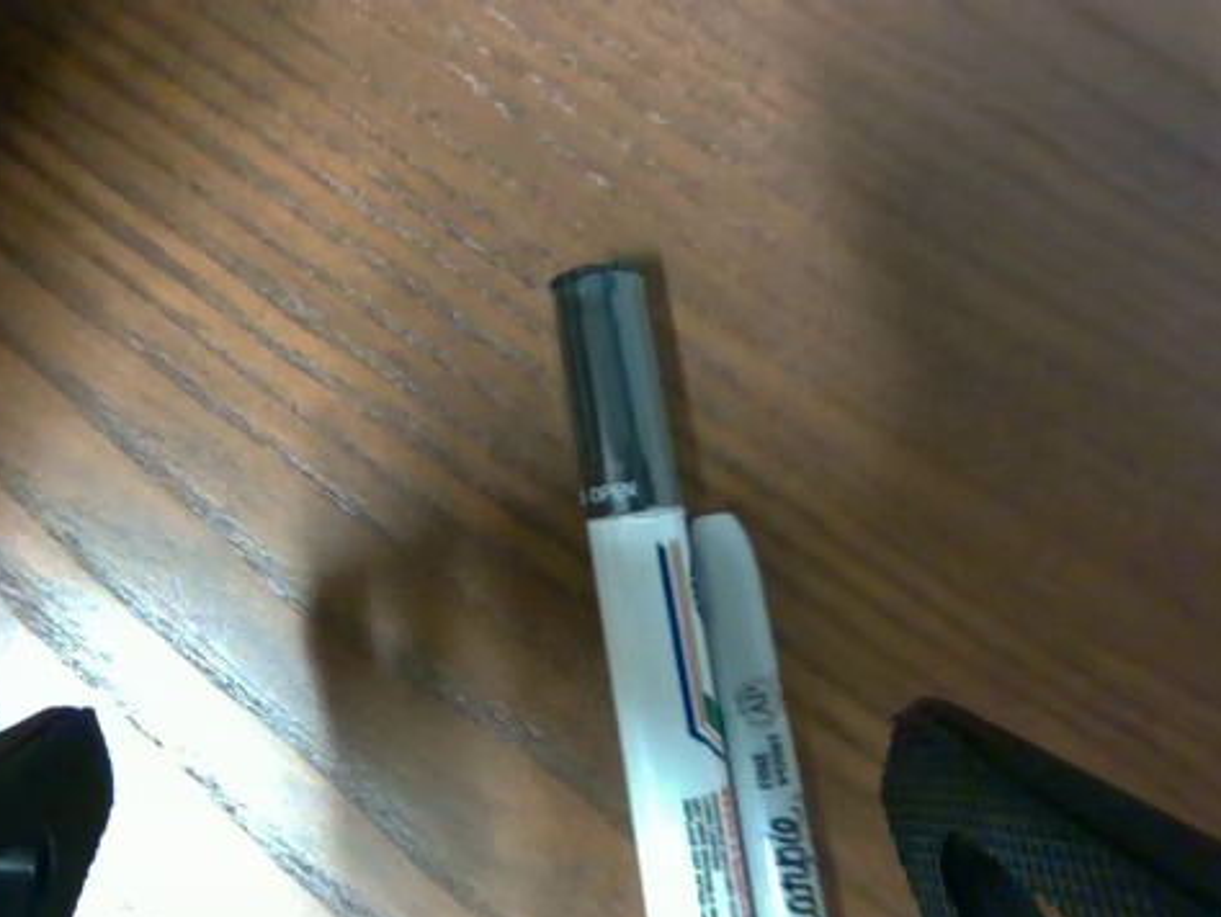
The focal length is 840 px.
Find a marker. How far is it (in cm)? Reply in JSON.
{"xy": [668, 712], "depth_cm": 12.1}
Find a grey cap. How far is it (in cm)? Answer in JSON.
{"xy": [611, 361], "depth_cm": 12.6}
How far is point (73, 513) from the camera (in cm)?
13.8
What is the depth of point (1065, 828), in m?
0.066
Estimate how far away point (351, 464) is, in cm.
13.8
